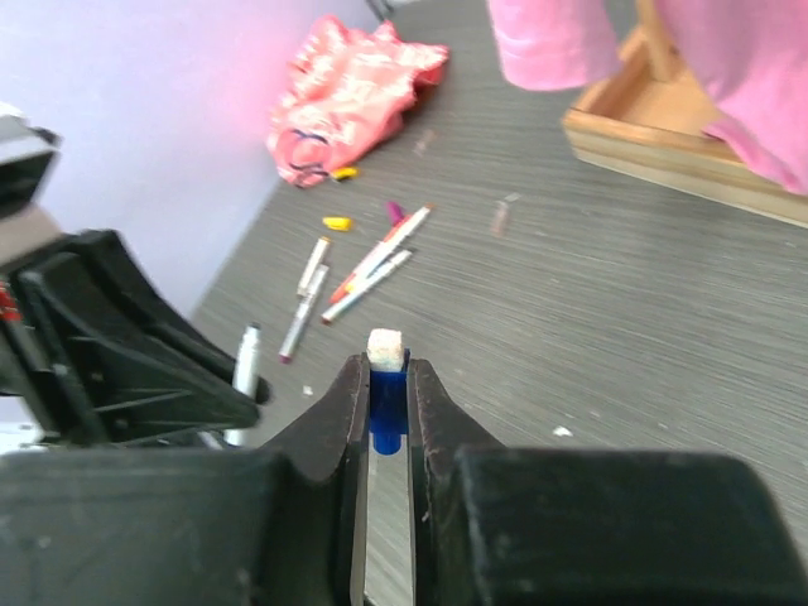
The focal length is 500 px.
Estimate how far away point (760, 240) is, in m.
0.347
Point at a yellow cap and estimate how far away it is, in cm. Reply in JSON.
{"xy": [341, 224], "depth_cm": 62.6}
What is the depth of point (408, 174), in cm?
60.9
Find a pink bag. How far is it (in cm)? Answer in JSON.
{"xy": [355, 78], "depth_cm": 66.6}
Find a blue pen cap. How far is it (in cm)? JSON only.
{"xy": [388, 385], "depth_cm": 13.3}
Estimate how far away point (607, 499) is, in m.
0.032
